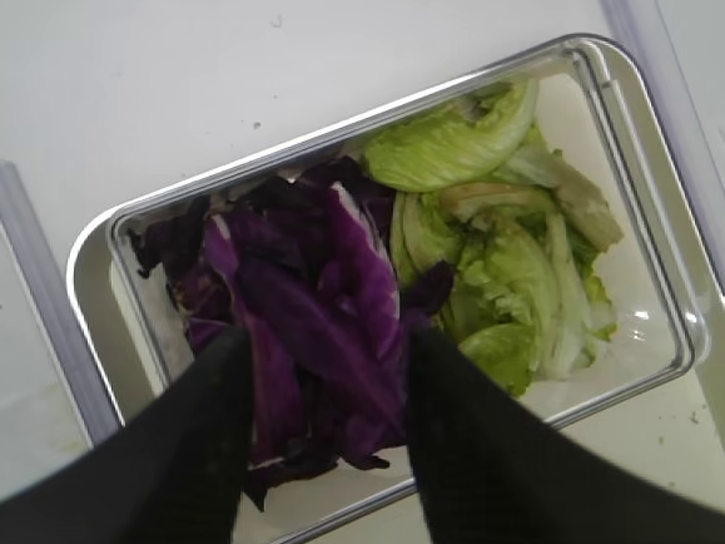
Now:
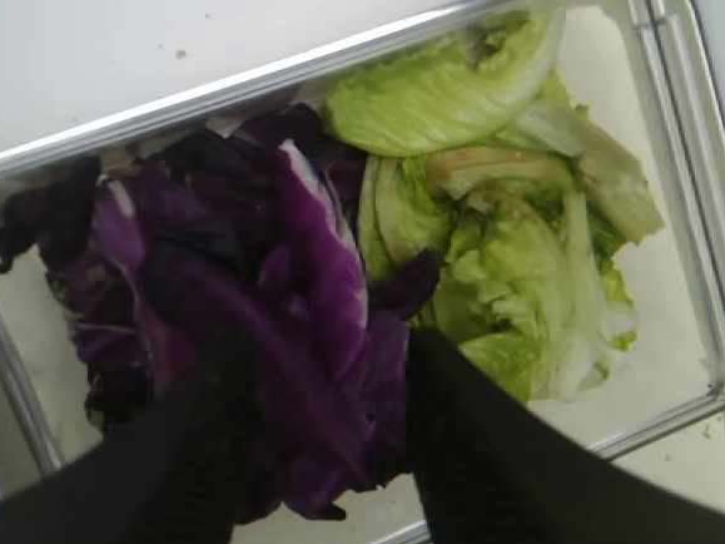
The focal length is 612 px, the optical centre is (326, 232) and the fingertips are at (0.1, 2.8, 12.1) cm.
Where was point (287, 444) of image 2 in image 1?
[343, 408]
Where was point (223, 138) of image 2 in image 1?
[290, 183]
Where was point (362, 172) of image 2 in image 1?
[392, 204]
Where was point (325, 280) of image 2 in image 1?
[367, 285]
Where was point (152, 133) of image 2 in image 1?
[241, 180]
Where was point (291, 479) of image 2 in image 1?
[346, 436]
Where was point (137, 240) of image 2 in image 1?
[232, 256]
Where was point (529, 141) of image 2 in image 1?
[517, 177]
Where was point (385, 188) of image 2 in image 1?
[409, 216]
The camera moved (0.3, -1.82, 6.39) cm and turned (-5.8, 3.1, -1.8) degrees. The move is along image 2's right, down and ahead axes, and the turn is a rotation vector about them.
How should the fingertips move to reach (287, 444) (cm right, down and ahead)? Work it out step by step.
In image 1: (343, 408)
Lens distortion: small
With the camera's turn undone = (343, 408) rotated by (5.8, -3.1, 1.8) degrees = (305, 343)
Shift in y = 343 - 444 = -101 px
Pixels from centre = 343 - 232 = 111 px
Depth = (focal length * move down - pixels from centre * move ahead) / shift = (612 * (-1.82) - 111 * 6.39) / (-101) = (-1113.84 - 709.29) / (-101) = -1823.13 / (-101) = 18.1 cm
Right of the camera = (x - centre x) * depth / focal length = (287 - 326) * 18.1 / 612 = -1.2 cm
Down from the camera = (y - centre y) * depth / focal length = (444 - 232) * 18.1 / 612 = 6.3 cm
From the fingertips = (right, down, depth) - fingertips = (-1.2, 6.3, 18.1) - (0.1, 2.8, 12.1) = (-1.3, 3.5, 6.0) cm
If I closed now, would that point be between the fingertips? no
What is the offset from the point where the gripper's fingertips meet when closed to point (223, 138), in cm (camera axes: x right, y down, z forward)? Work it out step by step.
In image 1: (290, 183)
Lens distortion: small
With the camera's turn undone = (290, 183) rotated by (5.8, -3.1, 1.8) degrees = (258, 118)
Shift in x = 258 - 223 = 35 px
Pixels from centre = 258 - 326 = -68 px
Depth = (focal length * move right - pixels from centre * move ahead) / shift = (612 * 0.3 - (-68) * 6.39) / 35 = (183.6 - (-434.52)) / 35 = 618.12 / 35 = 17.7 cm
Right of the camera = (x - centre x) * depth / focal length = (223 - 326) * 17.7 / 612 = -3.0 cm
Down from the camera = (y - centre y) * depth / focal length = (138 - 232) * 17.7 / 612 = -2.7 cm
From the fingertips = (right, down, depth) - fingertips = (-3.0, -2.7, 17.7) - (0.1, 2.8, 12.1) = (-3.1, -5.5, 5.6) cm
If I closed now, would that point be between the fingertips? no
